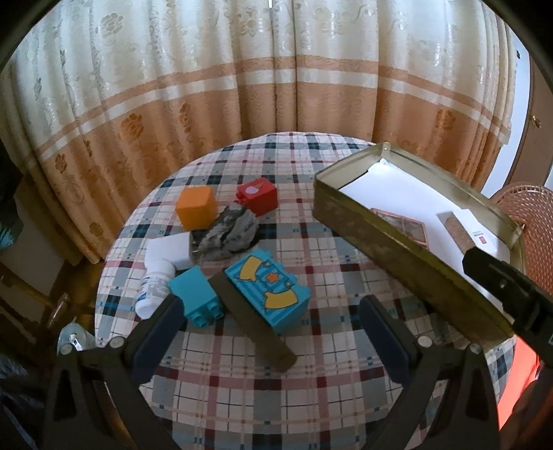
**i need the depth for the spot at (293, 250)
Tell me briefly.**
Somewhere near 22.3 cm.

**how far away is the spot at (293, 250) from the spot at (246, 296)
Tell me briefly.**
Looks like 8.5 cm.

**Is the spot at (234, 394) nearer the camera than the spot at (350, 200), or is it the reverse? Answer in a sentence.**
The spot at (234, 394) is nearer.

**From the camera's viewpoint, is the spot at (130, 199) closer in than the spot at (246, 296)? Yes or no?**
No

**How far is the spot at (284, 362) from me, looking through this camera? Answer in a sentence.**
Its depth is about 12.8 cm.

